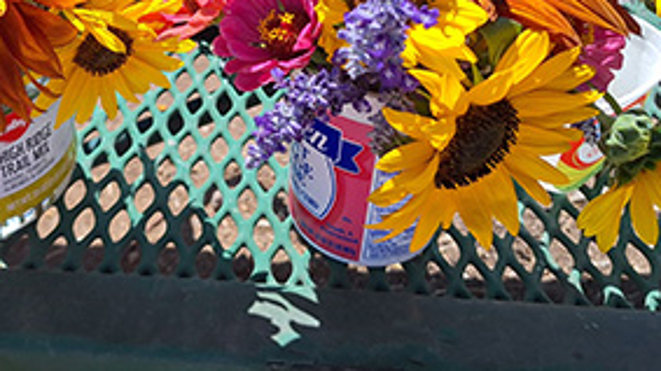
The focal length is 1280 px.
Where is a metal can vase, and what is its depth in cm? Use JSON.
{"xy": [344, 192], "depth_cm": 71.0}
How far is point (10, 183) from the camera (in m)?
0.728
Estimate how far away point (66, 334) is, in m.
0.717
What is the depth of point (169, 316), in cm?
72.9
